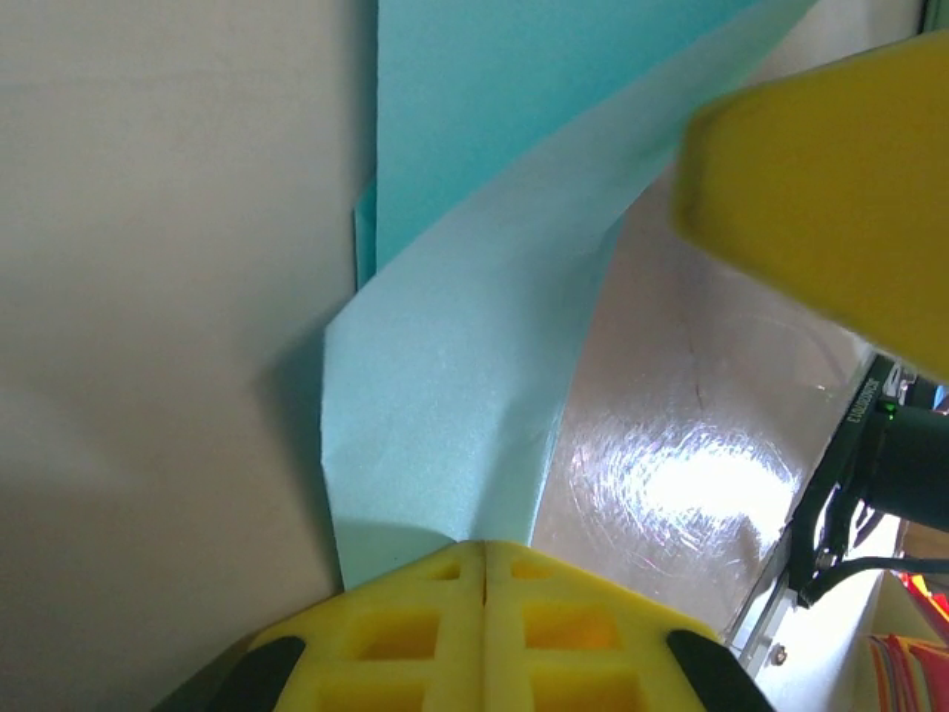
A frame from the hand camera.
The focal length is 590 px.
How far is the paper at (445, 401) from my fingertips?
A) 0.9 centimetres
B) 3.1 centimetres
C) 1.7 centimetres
B
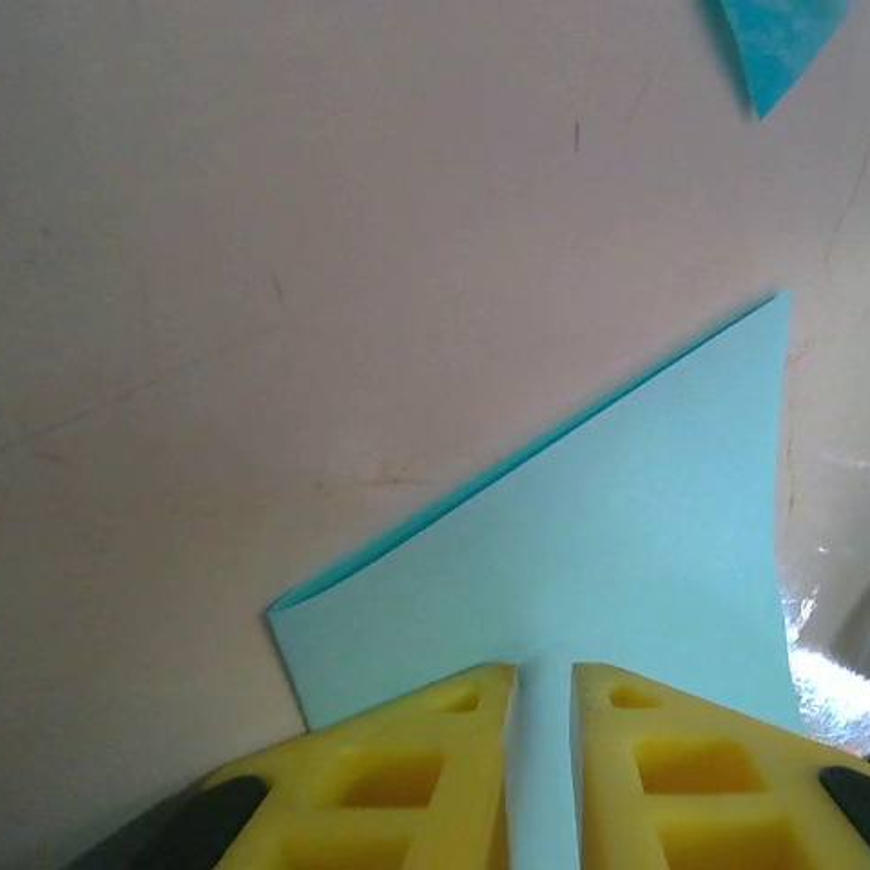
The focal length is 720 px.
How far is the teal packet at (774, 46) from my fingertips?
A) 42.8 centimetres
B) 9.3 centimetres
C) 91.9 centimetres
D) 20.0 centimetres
B
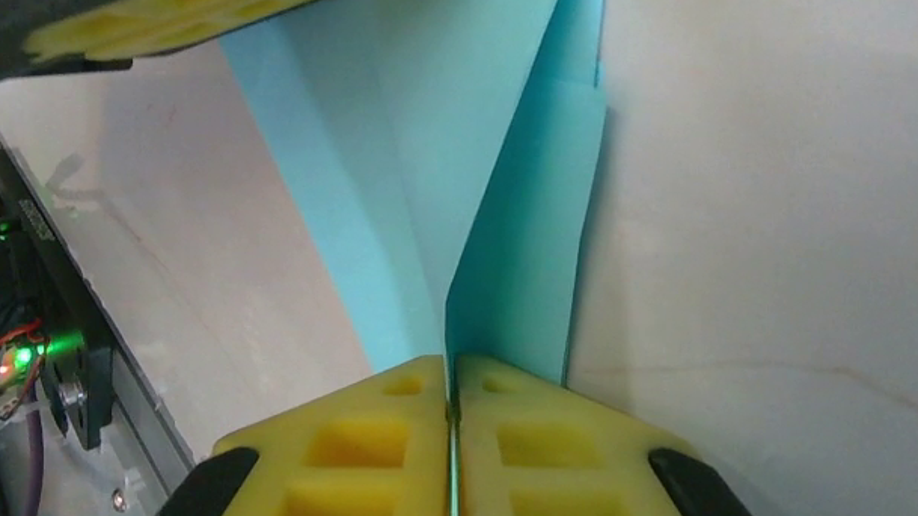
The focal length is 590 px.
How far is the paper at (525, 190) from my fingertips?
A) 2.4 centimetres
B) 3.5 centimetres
B
